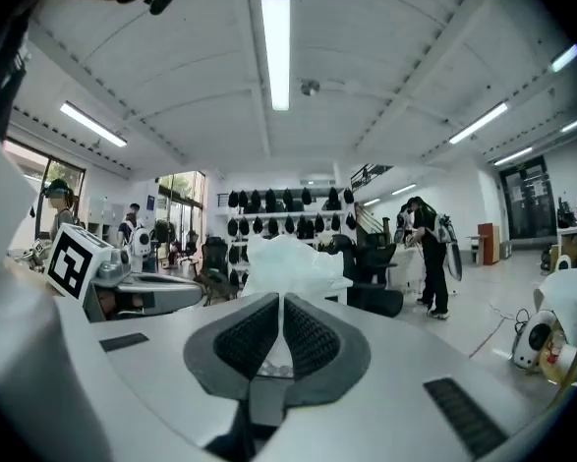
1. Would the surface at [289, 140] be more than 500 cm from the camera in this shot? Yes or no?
no
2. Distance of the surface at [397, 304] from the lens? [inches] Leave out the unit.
43.3
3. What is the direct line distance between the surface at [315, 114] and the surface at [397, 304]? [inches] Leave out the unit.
106.0
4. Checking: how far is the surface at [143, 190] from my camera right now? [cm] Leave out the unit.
351.9
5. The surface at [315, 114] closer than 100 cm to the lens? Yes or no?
no
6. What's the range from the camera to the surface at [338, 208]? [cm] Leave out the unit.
247.7
